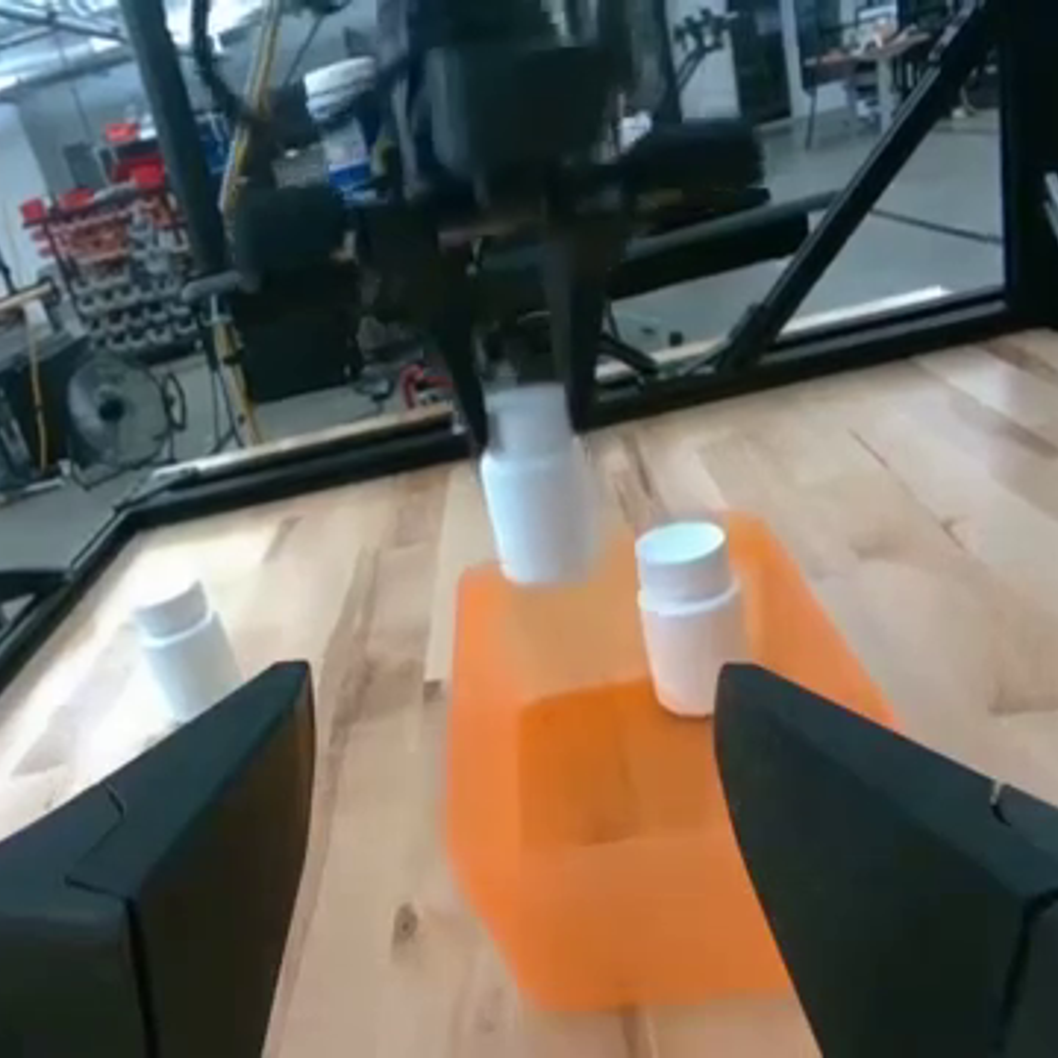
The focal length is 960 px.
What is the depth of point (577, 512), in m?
0.364
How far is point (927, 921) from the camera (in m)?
0.069
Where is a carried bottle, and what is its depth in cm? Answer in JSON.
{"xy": [533, 492], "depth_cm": 35.8}
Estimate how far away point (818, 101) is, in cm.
374.7
